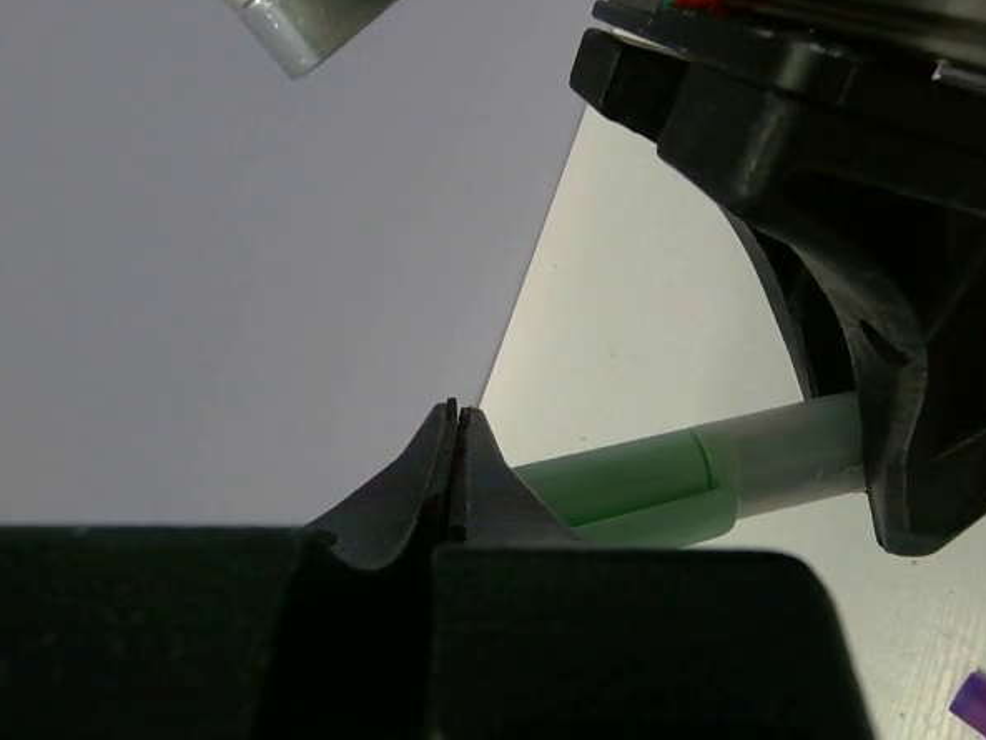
The purple cap at (983, 702) sits on which side of the fingers, left or right? Format: JSON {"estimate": "right"}
